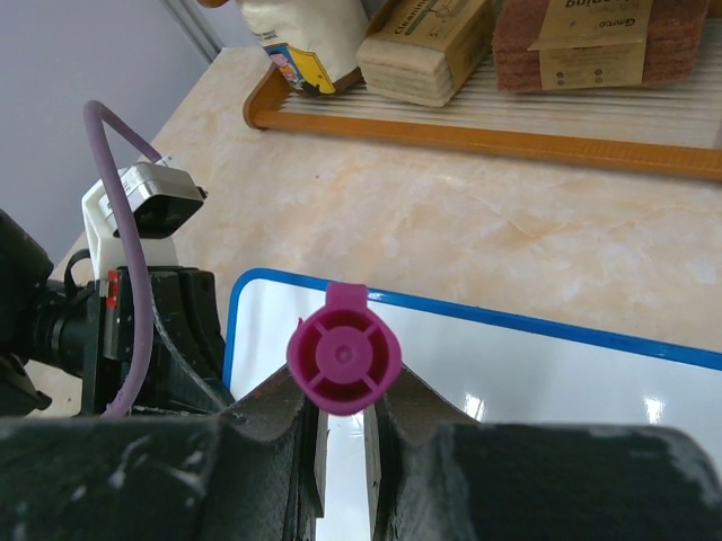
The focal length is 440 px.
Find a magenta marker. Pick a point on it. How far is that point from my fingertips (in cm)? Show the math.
Where the fingertips would meet: pixel (349, 334), depth ≈ 14.9 cm
Magenta marker: pixel (344, 354), depth ≈ 7.1 cm
Ahead = object depth - fingertip depth = 7.1 - 14.9 = -7.8 cm
Right of the fingertips ≈ 0.1 cm
Down from the fingertips ≈ -0.7 cm
Distance = √(ahead² + right² + down²) = √((-7.8)² + 0.1² + (-0.7)²) = 7.8 cm
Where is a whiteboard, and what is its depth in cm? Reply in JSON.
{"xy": [504, 366], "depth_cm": 17.8}
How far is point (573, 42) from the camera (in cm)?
33.5
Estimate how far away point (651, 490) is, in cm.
3.1
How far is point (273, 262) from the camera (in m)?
0.442
